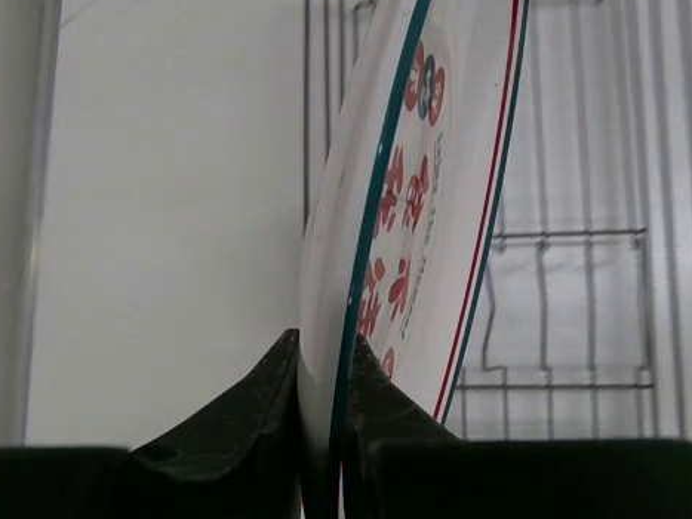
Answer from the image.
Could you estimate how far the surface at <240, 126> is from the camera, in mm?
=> It's roughly 486 mm from the lens.
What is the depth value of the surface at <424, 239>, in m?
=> Maybe 0.211 m.
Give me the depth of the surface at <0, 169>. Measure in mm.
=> Somewhere near 520 mm.
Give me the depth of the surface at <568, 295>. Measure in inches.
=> 16.9 in.
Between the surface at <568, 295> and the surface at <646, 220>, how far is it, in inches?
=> Roughly 3.2 in.
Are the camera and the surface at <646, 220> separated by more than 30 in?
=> No.
